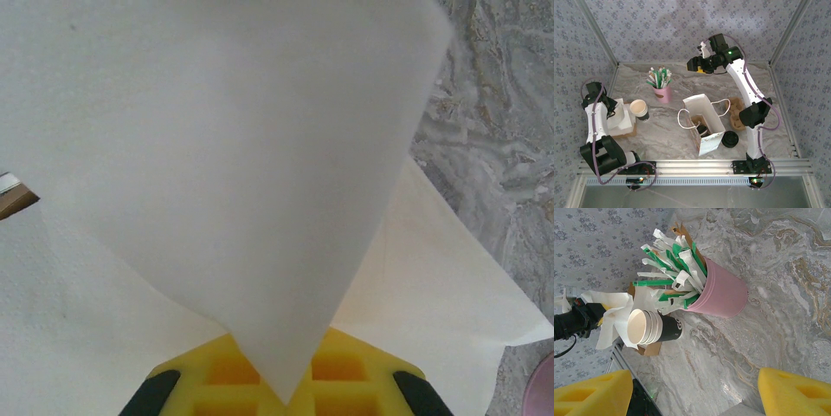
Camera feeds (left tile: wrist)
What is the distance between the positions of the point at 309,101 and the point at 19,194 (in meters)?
0.163

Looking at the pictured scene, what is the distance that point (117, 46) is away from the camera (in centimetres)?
19.4

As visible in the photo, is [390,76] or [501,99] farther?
[501,99]

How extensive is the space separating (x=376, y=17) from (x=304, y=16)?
0.186ft

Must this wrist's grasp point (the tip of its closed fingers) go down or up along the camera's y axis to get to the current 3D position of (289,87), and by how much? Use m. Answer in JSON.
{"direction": "up", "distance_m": 0.109}

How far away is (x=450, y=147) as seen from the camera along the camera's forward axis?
0.261 meters

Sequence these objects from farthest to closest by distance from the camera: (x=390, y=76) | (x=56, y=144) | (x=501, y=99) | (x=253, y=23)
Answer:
(x=501, y=99), (x=390, y=76), (x=253, y=23), (x=56, y=144)

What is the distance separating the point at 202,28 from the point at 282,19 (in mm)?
51

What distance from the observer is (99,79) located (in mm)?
188

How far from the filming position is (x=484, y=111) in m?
0.265

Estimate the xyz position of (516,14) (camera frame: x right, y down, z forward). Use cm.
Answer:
(18.7, -15.4, 26.7)

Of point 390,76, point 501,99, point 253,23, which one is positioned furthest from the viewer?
point 501,99

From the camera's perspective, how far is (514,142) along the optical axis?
10.66 inches

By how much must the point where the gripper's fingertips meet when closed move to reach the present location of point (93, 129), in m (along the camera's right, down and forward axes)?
(-0.102, -0.077, 0.087)

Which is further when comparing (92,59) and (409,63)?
(409,63)

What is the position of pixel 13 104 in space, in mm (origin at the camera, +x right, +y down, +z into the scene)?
(-141, -55, 177)

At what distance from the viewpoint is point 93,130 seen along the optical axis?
0.179 m

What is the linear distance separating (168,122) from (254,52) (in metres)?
0.071

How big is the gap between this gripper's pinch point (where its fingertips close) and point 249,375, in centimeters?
2.4

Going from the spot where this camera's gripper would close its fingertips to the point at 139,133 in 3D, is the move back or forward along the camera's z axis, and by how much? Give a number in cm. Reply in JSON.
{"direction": "forward", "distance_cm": 8.9}

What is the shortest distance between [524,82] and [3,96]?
35.8 cm

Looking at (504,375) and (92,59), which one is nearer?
(92,59)

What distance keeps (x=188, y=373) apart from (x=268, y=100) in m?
0.167

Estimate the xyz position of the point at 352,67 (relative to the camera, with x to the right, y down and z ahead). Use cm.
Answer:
(4.7, -9.3, 22.3)

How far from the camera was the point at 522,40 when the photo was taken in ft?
0.883

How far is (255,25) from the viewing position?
21.3 centimetres

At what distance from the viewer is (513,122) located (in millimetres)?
270
